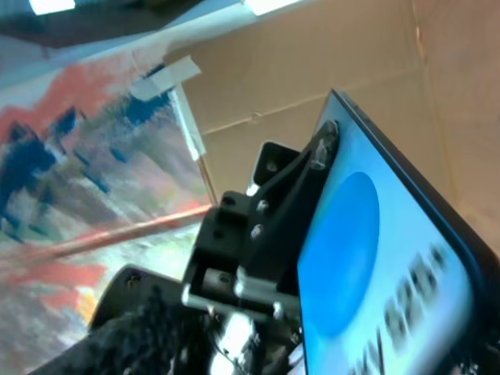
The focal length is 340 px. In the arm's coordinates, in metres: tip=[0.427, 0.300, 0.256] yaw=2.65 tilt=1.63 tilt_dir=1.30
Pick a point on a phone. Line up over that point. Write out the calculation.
Phone: pixel (400, 280)
Where the gripper would land: (356, 300)
Offset right in the picture ≈ -0.015 m (as if seen from straight overhead; perspective puts the point's pixel right of the landing spot)
Offset up in the picture ≈ 0.007 m
Picture right, in the arm's axes = (cos(yaw), sin(yaw)) = (cos(2.65), sin(2.65)) = (-0.882, 0.472)
Picture up, in the arm's axes = (-sin(yaw), cos(yaw)) = (-0.472, -0.882)
Move = offset right · picture right + offset up · picture up = -0.015 · (-0.882, 0.472) + 0.007 · (-0.472, -0.882) = (0.010, -0.013) m
Target = tip + move = (0.427, 0.300) + (0.010, -0.013) = (0.437, 0.287) m
Length of the move = √(0.010² + (-0.013)²) = 0.016 m
Lined up already (within 0.02 m)? 0.016 < 0.02, so yes
